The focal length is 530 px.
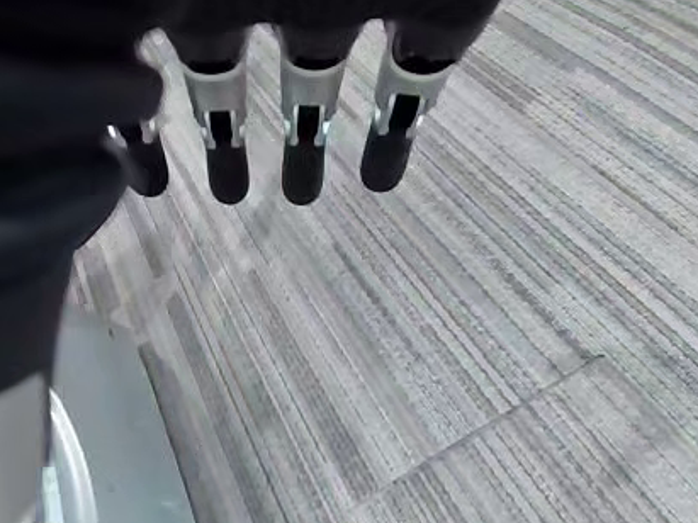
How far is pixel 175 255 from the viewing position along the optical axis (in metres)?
0.75

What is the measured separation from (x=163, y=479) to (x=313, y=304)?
0.25 metres

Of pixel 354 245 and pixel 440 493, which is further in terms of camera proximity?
pixel 354 245

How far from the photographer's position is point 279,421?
56.9 cm

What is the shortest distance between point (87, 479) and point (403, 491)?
0.932ft

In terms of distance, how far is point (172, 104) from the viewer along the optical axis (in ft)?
2.95

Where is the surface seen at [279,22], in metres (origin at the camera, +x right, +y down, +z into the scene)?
(-0.011, -0.036, 0.084)

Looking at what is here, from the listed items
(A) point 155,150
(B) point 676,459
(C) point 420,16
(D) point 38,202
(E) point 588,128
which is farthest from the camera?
(E) point 588,128

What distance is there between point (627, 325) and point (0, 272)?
0.52 m

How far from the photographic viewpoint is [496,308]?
540 millimetres

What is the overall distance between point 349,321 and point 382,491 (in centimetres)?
18.2

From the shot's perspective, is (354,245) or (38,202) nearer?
(38,202)

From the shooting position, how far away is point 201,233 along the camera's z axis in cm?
74.7

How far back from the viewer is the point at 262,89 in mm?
823

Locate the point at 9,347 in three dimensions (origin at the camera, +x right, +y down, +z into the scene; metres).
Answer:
(-0.046, 0.012, 0.067)

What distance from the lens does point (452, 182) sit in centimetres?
62.6

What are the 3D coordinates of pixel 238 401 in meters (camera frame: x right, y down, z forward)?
(-0.129, 0.164, 0.599)

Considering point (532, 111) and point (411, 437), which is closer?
point (411, 437)

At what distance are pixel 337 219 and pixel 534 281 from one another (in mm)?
241

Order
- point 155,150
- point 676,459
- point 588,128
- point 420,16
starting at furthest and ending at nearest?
1. point 588,128
2. point 676,459
3. point 155,150
4. point 420,16

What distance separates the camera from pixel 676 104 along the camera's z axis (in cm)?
57.4

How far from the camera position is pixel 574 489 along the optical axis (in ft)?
1.48

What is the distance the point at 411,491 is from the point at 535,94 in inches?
17.83
